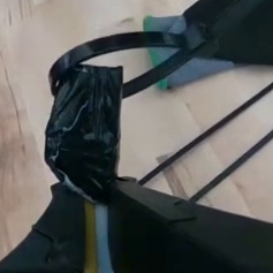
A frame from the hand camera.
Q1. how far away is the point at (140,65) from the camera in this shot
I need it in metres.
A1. 0.359 metres.

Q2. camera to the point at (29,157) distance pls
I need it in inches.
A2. It's about 12.7 inches away.

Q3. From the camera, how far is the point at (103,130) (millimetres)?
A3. It's about 100 millimetres away.

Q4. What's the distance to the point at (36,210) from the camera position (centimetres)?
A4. The point at (36,210) sits about 29.9 centimetres away.

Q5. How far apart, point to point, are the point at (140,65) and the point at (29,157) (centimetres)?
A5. About 13.5 centimetres, straight-line.

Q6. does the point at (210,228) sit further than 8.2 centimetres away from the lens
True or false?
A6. False

